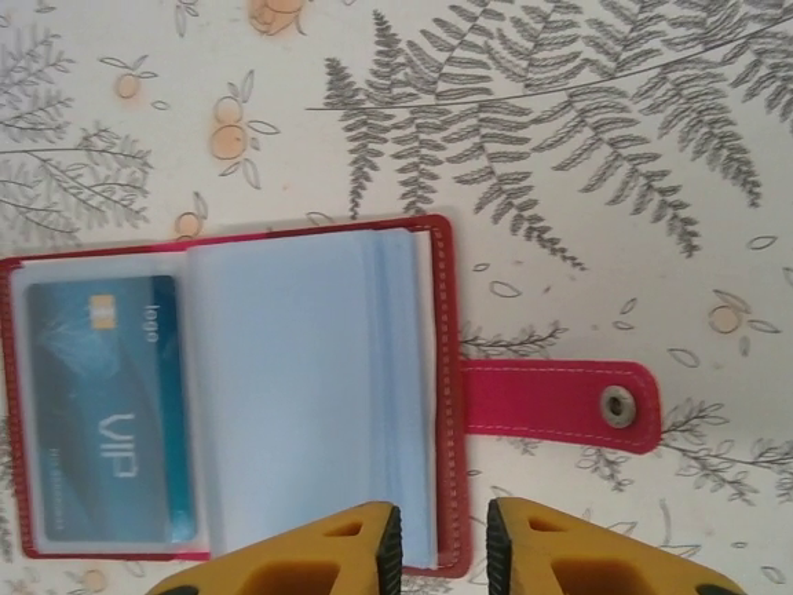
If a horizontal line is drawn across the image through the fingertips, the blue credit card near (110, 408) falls above it.
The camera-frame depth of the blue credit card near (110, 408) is 17.4 centimeters.
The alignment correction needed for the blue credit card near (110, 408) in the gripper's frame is 10.8 centimeters left and 2.8 centimeters down.
